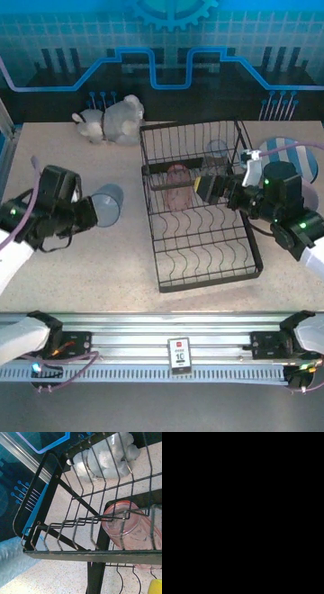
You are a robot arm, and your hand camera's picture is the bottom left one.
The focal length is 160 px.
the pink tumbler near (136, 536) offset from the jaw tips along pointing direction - 15 cm
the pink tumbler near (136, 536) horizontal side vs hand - Right
